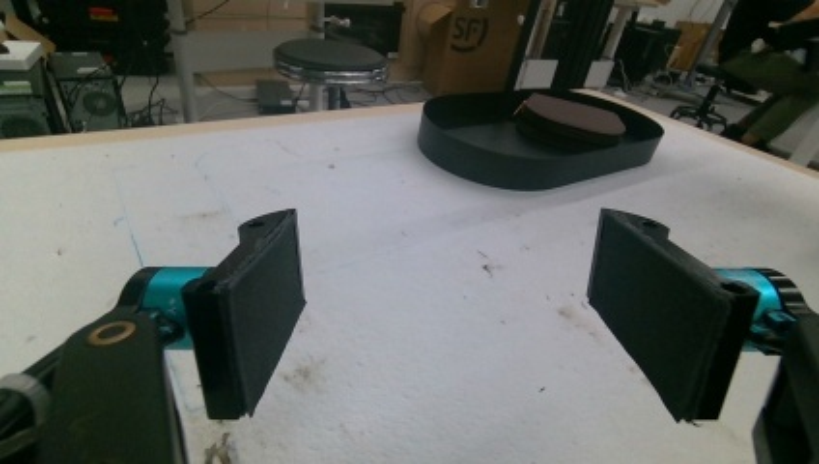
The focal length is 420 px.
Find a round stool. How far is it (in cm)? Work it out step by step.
Position in the image: (319, 62)
Opposite edges: (282, 74), (385, 74)
Size in pixels = 385 - 282 = 103 px
Actual size: about 26.7 cm
Depth = focal length * actual size / size in pixels = 420 * 26.7 / 103 = 108.9 cm
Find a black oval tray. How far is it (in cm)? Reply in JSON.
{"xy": [489, 163], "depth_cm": 33.6}
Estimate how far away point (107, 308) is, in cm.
19.1
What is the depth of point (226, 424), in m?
0.156
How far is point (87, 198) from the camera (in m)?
0.258
